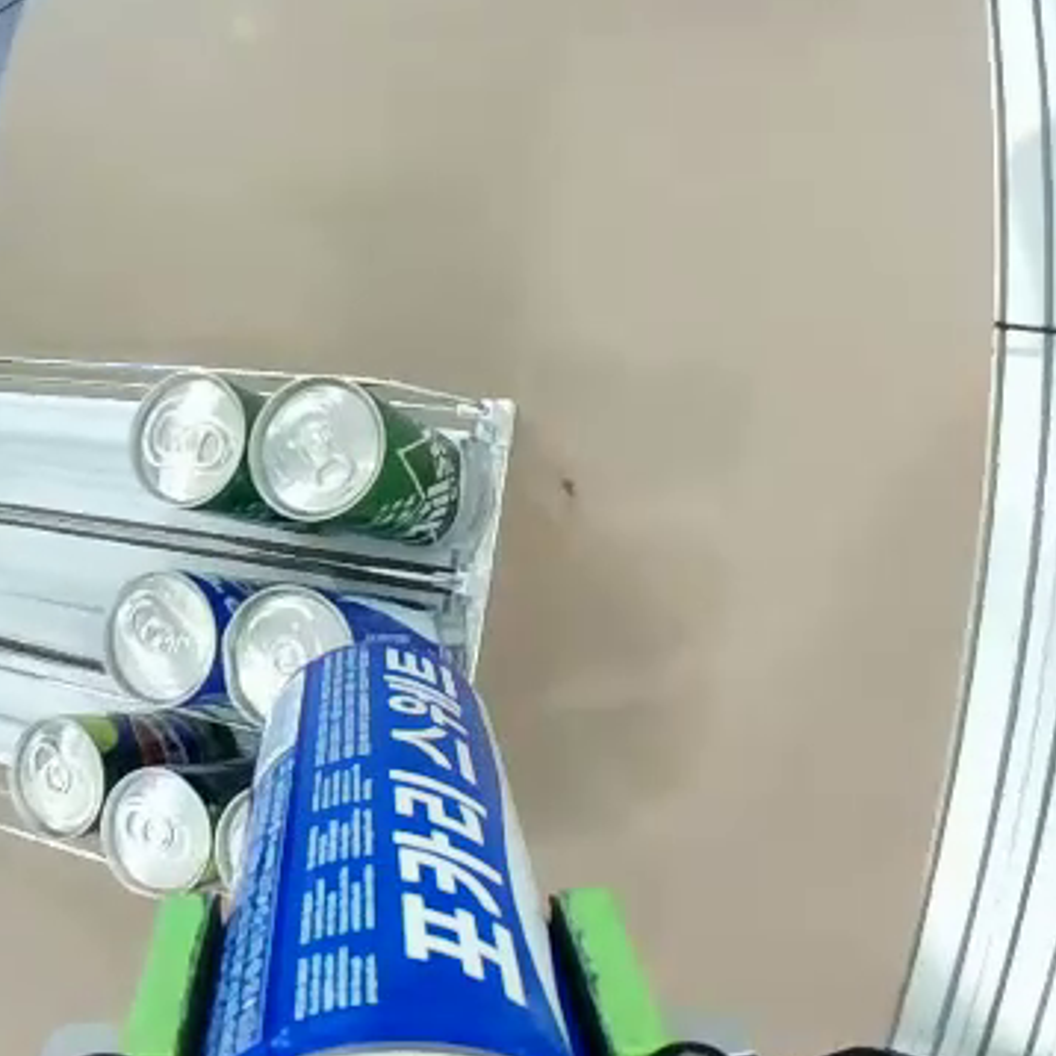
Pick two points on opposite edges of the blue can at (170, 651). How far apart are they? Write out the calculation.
Physical span ≈ 4.9 cm
Endpoints: (160, 702), (186, 572)
Apparent span = √((186 - 160)² + (702 - 572)²) = 133 px
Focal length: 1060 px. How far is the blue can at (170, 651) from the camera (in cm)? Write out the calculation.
Depth = focal length × physical span / apparent span = 1060 × 4.9 / 133 = 39.1 cm
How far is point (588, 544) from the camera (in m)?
0.475
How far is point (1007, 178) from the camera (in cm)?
52.2
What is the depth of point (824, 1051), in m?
0.429
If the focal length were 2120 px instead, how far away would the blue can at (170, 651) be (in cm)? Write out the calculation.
Depth = focal length × physical span / apparent span = 2120 × 4.9 / 133 = 78.1 cm
